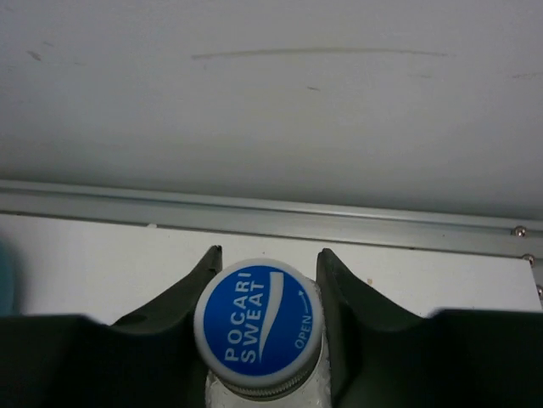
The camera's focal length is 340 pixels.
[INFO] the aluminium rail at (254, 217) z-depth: 33.5 cm
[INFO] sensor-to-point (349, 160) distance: 30.4 cm
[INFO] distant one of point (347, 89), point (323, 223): point (323, 223)
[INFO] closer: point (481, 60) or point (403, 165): point (481, 60)
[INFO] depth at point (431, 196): 33.0 cm
